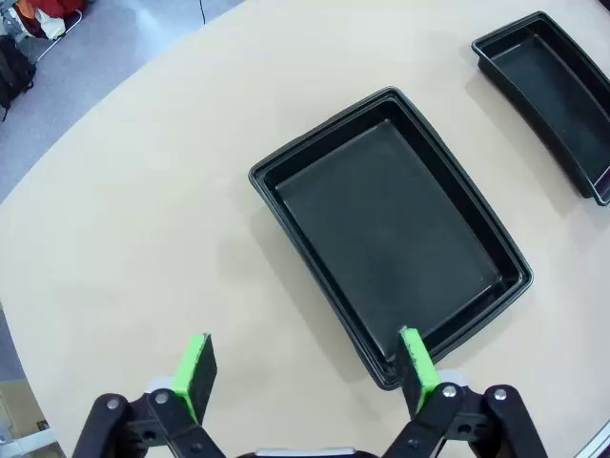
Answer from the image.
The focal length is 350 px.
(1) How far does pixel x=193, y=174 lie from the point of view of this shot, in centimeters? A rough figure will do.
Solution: about 29 cm
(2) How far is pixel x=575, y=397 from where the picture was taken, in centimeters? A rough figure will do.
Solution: about 21 cm
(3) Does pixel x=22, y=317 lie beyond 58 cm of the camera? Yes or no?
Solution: no
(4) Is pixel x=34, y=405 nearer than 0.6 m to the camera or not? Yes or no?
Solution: no
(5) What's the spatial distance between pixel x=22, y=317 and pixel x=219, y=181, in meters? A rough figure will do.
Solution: about 0.29 m
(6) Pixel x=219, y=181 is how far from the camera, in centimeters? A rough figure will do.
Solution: about 29 cm
